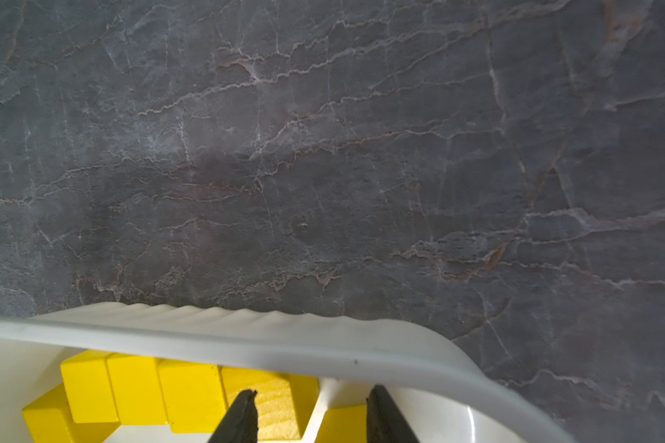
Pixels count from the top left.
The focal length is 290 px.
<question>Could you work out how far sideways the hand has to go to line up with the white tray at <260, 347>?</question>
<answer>left 0.5 inches</answer>
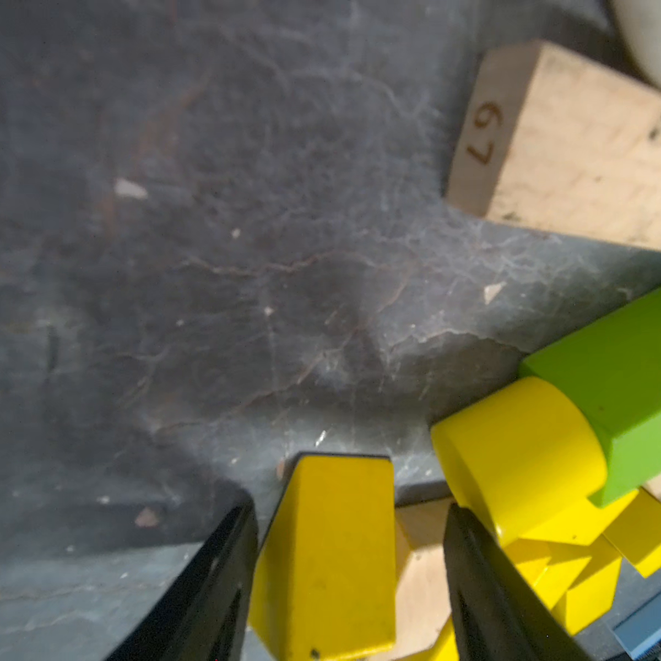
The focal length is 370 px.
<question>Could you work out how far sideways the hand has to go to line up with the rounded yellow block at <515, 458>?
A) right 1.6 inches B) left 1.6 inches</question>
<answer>A)</answer>
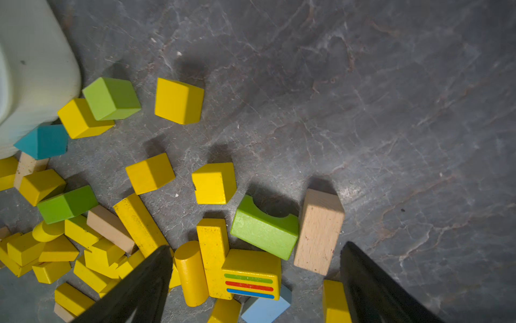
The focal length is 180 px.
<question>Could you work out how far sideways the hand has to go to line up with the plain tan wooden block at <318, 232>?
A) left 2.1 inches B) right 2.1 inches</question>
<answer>B)</answer>
